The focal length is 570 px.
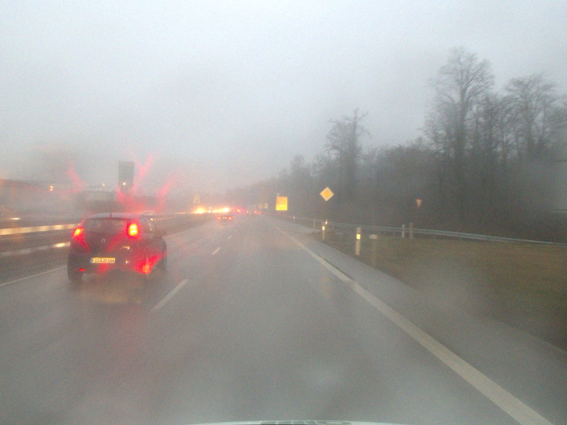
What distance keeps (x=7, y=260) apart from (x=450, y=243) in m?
12.5

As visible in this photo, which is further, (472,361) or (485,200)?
(485,200)

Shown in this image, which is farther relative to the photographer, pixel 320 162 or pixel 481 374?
pixel 320 162

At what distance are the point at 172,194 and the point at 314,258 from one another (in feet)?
121

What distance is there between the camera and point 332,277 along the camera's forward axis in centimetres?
3317

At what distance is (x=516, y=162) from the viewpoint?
33.7 ft

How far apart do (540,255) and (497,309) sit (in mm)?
1310

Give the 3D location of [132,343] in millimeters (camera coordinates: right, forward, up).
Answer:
(-1731, 6553, -1427)

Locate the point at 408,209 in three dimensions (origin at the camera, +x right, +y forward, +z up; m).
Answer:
(9.15, 42.11, 0.22)

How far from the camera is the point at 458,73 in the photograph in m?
10.6

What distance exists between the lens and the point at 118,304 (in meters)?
10.4

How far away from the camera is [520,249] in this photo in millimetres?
10265

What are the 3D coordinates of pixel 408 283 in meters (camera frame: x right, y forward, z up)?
(2.84, 13.01, -1.54)

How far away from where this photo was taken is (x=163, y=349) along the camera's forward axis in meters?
6.42

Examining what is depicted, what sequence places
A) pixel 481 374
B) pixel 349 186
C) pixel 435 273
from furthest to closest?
1. pixel 349 186
2. pixel 435 273
3. pixel 481 374

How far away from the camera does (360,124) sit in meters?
32.7

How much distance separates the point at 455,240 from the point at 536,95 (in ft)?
9.23

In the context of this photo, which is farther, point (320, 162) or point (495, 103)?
point (320, 162)

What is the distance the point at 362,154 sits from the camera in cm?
3285

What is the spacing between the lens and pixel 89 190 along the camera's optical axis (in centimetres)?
1050

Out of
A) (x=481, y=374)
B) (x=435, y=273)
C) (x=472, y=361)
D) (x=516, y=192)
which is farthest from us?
(x=435, y=273)

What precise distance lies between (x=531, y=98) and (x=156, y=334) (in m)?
7.49

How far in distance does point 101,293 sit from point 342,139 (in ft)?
78.6
